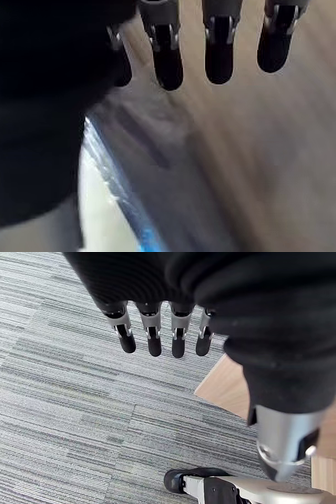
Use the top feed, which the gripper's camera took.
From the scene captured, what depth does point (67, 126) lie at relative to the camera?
6.3cm

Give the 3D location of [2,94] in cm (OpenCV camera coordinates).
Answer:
(-2.5, -0.4, 5.2)

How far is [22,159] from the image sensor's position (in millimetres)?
62

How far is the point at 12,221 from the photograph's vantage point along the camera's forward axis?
71 millimetres

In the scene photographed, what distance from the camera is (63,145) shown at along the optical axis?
66mm

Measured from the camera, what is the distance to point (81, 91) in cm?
6.1

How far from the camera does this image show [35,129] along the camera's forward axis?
0.190ft

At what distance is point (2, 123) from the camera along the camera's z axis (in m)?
0.05

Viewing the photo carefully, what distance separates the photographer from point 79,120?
2.58 inches

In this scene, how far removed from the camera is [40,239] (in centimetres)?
8.1
